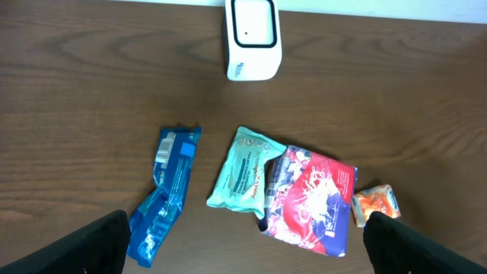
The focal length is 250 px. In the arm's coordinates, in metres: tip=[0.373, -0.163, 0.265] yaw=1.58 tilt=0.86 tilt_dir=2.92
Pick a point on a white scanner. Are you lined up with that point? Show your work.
White scanner: pixel (254, 37)
Going straight down, the gripper lands at: (193, 230)
Error right in the picture ≈ 0.066 m
Error up in the picture ≈ 0.279 m
Picture right, in the arm's axes = (cos(yaw), sin(yaw)) = (cos(1.58), sin(1.58)) = (-0.009, 1.000)
Picture up, in the arm's axes = (-sin(yaw), cos(yaw)) = (-1.000, -0.009)
Move = error right * picture right + error up * picture up = 0.066 * (-0.009, 1.000) + 0.279 * (-1.000, -0.009) = (-0.280, 0.063) m
Target = tip + move = (0.373, -0.163) + (-0.280, 0.063) = (0.093, -0.100) m
Distance to move = sqrt((-0.280)^2 + 0.063^2) = 0.287 m
Lined up (within 0.02 m)? 0.287 >= 0.02, so no
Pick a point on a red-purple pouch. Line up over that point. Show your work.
Red-purple pouch: pixel (308, 202)
Going straight down, the gripper lands at: (193, 230)
Error right in the picture ≈ 0.143 m
Error up in the picture ≈ 0.036 m
Picture right, in the arm's axes = (cos(yaw), sin(yaw)) = (cos(1.58), sin(1.58)) = (-0.009, 1.000)
Picture up, in the arm's axes = (-sin(yaw), cos(yaw)) = (-1.000, -0.009)
Move = error right * picture right + error up * picture up = 0.143 * (-0.009, 1.000) + 0.036 * (-1.000, -0.009) = (-0.037, 0.143) m
Target = tip + move = (0.373, -0.163) + (-0.037, 0.143) = (0.336, -0.020) m
Distance to move = sqrt((-0.037)^2 + 0.143^2) = 0.148 m
Lined up already (within 0.02 m)? 0.148 >= 0.02, so no
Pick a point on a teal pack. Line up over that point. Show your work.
Teal pack: pixel (243, 171)
Going straight down, the gripper lands at: (193, 230)
Error right in the picture ≈ 0.061 m
Error up in the picture ≈ 0.077 m
Picture right, in the arm's axes = (cos(yaw), sin(yaw)) = (cos(1.58), sin(1.58)) = (-0.009, 1.000)
Picture up, in the arm's axes = (-sin(yaw), cos(yaw)) = (-1.000, -0.009)
Move = error right * picture right + error up * picture up = 0.061 * (-0.009, 1.000) + 0.077 * (-1.000, -0.009) = (-0.078, 0.060) m
Target = tip + move = (0.373, -0.163) + (-0.078, 0.060) = (0.295, -0.103) m
Distance to move = sqrt((-0.078)^2 + 0.060^2) = 0.098 m
Lined up already (within 0.02 m)? 0.098 >= 0.02, so no
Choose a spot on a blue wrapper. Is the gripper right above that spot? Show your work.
Blue wrapper: pixel (163, 194)
Going straight down, the gripper lands at: (193, 230)
Error right in the picture ≈ -0.043 m
Error up in the picture ≈ 0.041 m
Picture right, in the arm's axes = (cos(yaw), sin(yaw)) = (cos(1.58), sin(1.58)) = (-0.009, 1.000)
Picture up, in the arm's axes = (-sin(yaw), cos(yaw)) = (-1.000, -0.009)
Move = error right * picture right + error up * picture up = -0.043 * (-0.009, 1.000) + 0.041 * (-1.000, -0.009) = (-0.041, -0.043) m
Target = tip + move = (0.373, -0.163) + (-0.041, -0.043) = (0.332, -0.206) m
Distance to move = sqrt((-0.041)^2 + (-0.043)^2) = 0.059 m
Lined up (within 0.02 m)? 0.059 >= 0.02, so no
